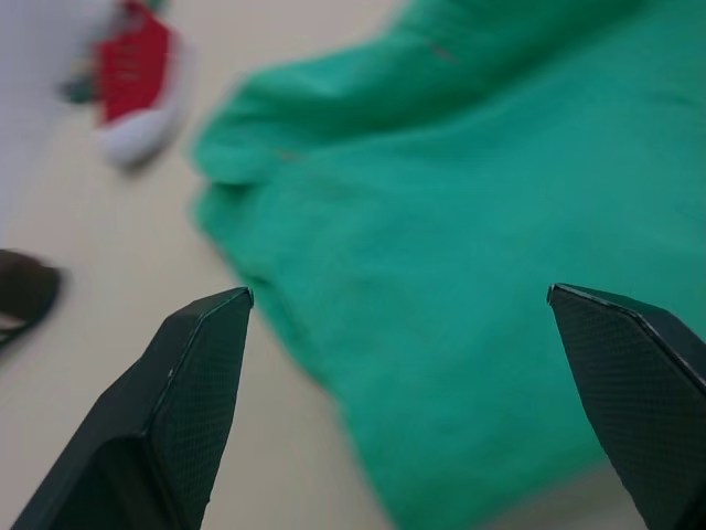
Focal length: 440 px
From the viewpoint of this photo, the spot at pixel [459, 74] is 19 cm away.
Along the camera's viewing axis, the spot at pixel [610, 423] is 8 cm out.
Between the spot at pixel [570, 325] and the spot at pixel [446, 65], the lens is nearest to the spot at pixel [570, 325].
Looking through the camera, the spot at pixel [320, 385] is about 17 cm away.
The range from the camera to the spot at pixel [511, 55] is 18 cm.
